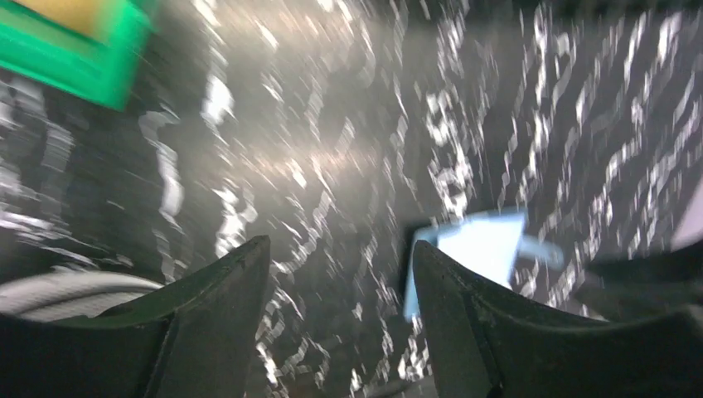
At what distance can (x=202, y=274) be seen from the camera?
10.0 cm

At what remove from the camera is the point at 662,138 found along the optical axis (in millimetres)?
460

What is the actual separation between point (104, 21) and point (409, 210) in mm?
268

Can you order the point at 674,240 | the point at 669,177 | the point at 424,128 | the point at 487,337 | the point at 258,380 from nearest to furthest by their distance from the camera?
the point at 487,337, the point at 424,128, the point at 258,380, the point at 669,177, the point at 674,240

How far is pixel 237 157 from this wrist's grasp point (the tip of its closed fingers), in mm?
149

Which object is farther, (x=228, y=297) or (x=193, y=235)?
(x=193, y=235)

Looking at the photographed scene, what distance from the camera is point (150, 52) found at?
0.223 meters

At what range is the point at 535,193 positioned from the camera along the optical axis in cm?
40.5

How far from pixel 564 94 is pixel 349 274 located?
0.947 ft

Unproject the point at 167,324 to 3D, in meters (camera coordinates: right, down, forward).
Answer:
(-0.033, 0.023, 0.066)

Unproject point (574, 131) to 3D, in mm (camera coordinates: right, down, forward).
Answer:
(254, -79, 393)

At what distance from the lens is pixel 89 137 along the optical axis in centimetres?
22.6

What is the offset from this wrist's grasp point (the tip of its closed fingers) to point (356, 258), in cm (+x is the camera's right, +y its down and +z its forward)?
(1.4, 3.5, 19.3)

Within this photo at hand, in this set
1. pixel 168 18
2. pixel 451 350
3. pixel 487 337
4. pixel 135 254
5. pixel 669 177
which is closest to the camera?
pixel 487 337

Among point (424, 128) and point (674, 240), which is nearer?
point (424, 128)

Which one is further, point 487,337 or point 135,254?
point 135,254

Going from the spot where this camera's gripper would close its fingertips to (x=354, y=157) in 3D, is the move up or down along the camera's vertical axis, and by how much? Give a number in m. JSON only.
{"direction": "up", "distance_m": 0.055}

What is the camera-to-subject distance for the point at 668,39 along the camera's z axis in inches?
15.60

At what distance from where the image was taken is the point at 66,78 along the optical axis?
0.183m

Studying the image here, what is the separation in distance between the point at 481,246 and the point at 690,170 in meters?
0.376

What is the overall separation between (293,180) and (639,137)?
0.440 metres

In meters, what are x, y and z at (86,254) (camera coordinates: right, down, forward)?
(-0.183, 0.037, 0.251)

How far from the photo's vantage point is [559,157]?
15.69 inches

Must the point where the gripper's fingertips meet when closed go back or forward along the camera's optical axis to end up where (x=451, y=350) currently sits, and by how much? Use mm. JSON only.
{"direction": "back", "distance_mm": 53}

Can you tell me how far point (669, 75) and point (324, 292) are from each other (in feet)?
1.552

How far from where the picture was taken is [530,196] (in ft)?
1.323

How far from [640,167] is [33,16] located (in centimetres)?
61.7
